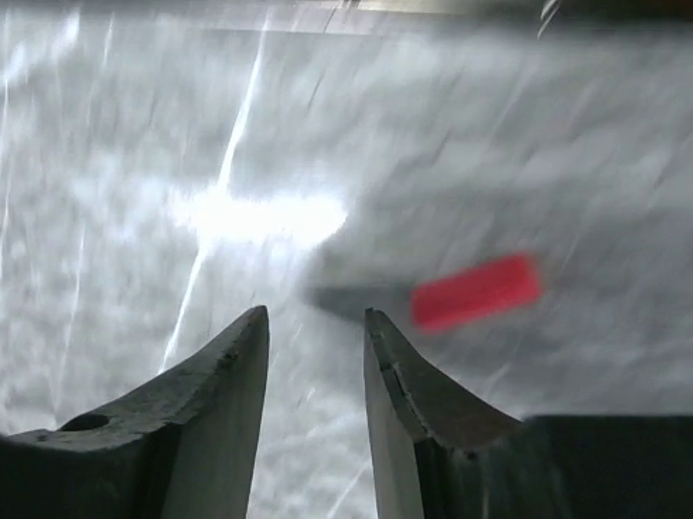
1. I'm checking: the spot at column 146, row 473 further than 0.14 meters from the camera? True or false?
False
2. Please compute the straight-line distance between the spot at column 146, row 473 and the spot at column 310, row 272. Roughly is fine.
0.10 meters
3. Is the separation between the spot at column 310, row 272 and the camera under 0.11 meters? True or false?
False
4. What distance separates the spot at column 91, row 420 from the camera? Roughly is fine.
0.07 meters
5. How long would a straight line from the spot at column 245, row 457 to the spot at column 662, row 142 be? Roughly is fine.
0.11 meters
6. How far into the scene is the spot at column 662, row 142, counting from the camera? Roughly is fine.
0.12 meters
